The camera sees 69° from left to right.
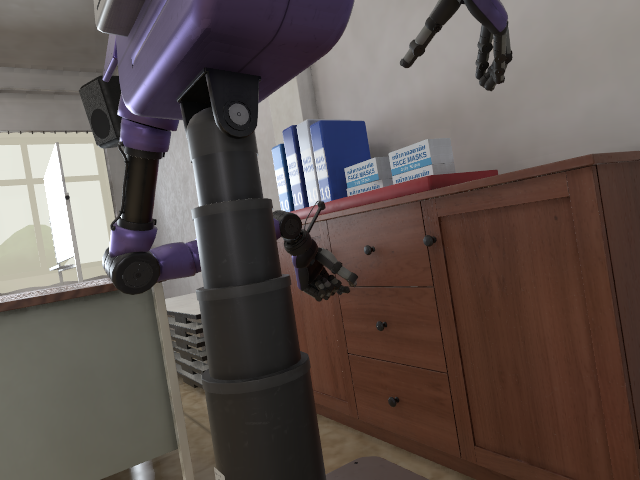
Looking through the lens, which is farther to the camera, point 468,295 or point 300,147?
point 300,147

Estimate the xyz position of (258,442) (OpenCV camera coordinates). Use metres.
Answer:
(-0.088, 0.288, 0.658)

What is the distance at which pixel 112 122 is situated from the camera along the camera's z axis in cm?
430.0

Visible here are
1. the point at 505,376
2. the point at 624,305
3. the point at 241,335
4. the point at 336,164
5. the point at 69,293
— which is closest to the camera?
the point at 241,335

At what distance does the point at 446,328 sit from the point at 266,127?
194.2cm

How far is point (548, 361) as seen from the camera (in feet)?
3.65

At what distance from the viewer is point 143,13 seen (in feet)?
2.34

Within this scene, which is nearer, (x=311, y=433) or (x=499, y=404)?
(x=311, y=433)

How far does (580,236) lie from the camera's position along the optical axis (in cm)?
100.2

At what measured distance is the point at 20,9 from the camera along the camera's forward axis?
397.4 centimetres

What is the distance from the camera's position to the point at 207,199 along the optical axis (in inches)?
27.50

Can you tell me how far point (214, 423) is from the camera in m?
0.69

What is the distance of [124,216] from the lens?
111.1 centimetres

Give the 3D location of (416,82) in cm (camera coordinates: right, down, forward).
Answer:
(38.8, -63.3, 185.7)

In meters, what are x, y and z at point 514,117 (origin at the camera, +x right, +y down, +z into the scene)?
(0.647, -0.407, 1.537)

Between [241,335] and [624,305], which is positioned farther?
[624,305]

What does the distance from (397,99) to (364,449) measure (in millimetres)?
1392

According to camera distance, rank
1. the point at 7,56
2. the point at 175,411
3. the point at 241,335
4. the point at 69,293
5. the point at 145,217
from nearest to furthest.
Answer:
1. the point at 241,335
2. the point at 145,217
3. the point at 69,293
4. the point at 175,411
5. the point at 7,56

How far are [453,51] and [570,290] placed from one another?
1.04 metres

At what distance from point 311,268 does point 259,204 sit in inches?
33.41

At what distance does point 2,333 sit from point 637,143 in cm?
182.7

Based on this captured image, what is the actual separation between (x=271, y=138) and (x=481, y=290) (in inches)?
75.90

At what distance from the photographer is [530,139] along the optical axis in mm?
1502
